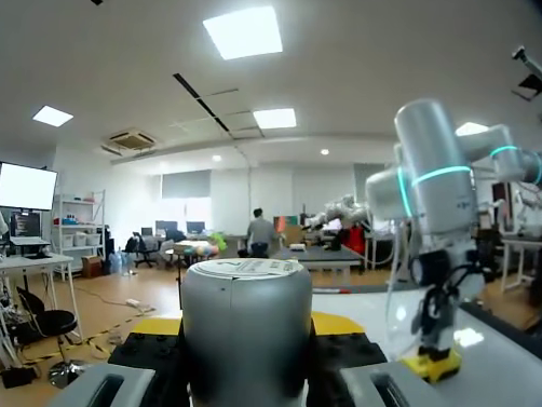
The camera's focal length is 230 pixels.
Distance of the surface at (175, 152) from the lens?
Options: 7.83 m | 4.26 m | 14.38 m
4.26 m
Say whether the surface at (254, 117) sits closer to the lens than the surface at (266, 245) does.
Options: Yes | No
Yes
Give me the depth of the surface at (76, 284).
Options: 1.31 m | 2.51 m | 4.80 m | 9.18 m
2.51 m
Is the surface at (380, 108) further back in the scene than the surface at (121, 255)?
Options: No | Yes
No
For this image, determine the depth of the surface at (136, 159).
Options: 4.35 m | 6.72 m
4.35 m
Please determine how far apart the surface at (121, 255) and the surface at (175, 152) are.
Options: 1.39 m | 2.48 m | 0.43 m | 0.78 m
2.48 m
